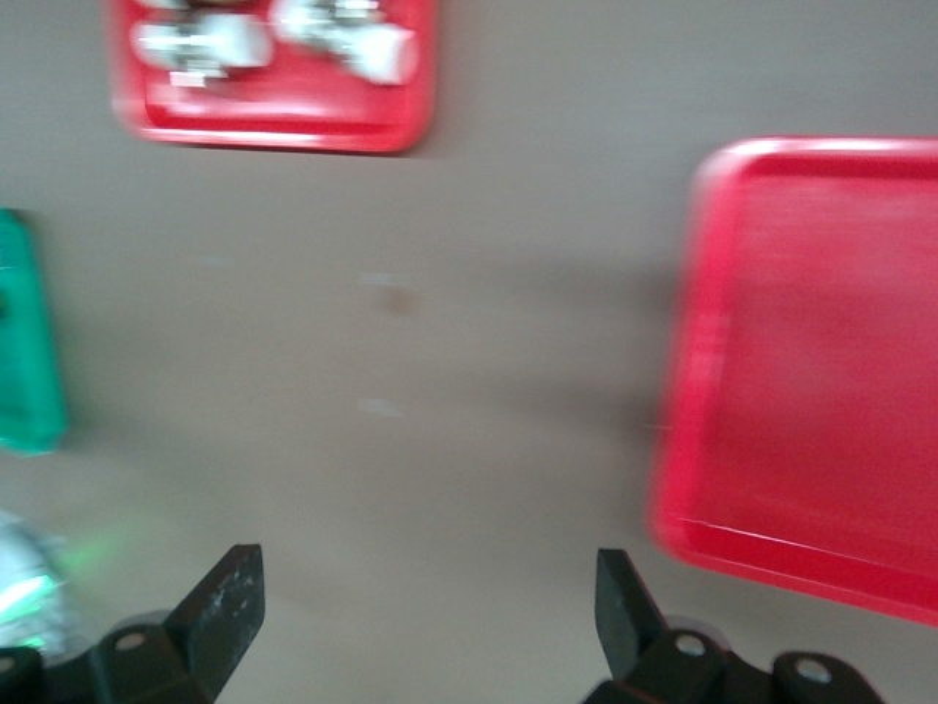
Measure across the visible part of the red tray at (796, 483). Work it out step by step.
Real span ≈ 33.6 cm
Edges: (795, 140), (795, 588)
Span in pixels = 588 − 140 = 448 px
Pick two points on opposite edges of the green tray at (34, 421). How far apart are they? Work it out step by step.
Real span ≈ 27.3 cm
Edges: (33, 258), (33, 453)
Span in pixels = 453 − 258 = 195 px
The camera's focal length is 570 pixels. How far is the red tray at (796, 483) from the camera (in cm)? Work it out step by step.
Depth = focal length × real span / span in pixels = 570 × 33.6 / 448 = 42.8 cm
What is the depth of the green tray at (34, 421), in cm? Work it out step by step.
Depth = focal length × real span / span in pixels = 570 × 27.3 / 195 = 79.8 cm
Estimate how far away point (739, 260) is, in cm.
42.3
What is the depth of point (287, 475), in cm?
66.0
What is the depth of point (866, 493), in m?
0.433
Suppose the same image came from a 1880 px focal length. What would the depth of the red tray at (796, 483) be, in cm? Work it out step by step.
Depth = focal length × real span / span in pixels = 1880 × 33.6 / 448 = 141.0 cm
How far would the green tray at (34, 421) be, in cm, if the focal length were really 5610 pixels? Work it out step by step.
Depth = focal length × real span / span in pixels = 5610 × 27.3 / 195 = 785.4 cm
